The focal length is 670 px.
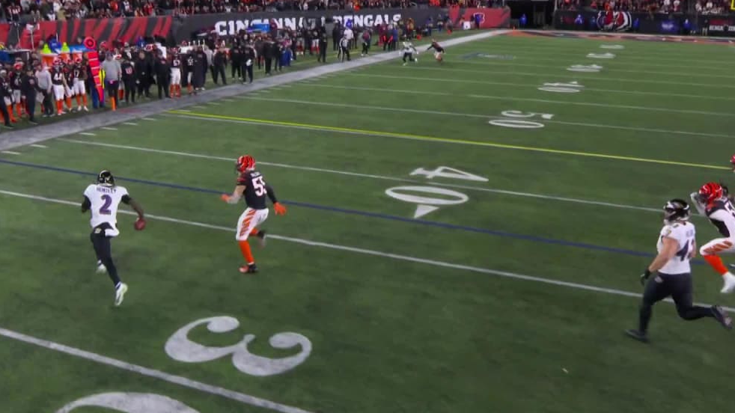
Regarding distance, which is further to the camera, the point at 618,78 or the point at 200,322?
the point at 618,78

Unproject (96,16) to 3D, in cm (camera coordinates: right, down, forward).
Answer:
(-1068, -747, 2636)

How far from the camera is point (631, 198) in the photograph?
38.1 feet

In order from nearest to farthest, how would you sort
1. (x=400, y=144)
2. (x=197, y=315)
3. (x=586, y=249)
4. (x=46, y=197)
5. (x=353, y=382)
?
(x=353, y=382)
(x=197, y=315)
(x=586, y=249)
(x=46, y=197)
(x=400, y=144)

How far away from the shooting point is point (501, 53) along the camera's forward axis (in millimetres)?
33634

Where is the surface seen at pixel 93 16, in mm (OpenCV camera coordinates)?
(-10787, -7494, 26347)

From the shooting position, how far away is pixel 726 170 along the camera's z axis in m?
13.4

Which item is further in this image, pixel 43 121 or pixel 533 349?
pixel 43 121

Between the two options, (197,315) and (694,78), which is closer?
(197,315)

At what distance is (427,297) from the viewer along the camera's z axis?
26.0 ft

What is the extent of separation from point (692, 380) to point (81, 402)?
5.51 metres

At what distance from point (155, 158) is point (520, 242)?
7955 mm

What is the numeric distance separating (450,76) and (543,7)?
3310cm

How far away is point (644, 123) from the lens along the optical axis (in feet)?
58.6

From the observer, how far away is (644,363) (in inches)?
258

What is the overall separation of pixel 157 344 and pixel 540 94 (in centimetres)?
1769

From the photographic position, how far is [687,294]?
657 cm

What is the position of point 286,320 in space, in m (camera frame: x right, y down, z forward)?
(-0.88, 1.24, 7.36)

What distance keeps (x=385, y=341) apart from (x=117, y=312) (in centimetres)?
303

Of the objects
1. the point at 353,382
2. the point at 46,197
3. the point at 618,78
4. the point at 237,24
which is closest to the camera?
the point at 353,382

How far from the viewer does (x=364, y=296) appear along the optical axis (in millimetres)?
7932

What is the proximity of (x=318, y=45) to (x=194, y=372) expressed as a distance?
2777cm

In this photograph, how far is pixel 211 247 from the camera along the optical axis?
941cm
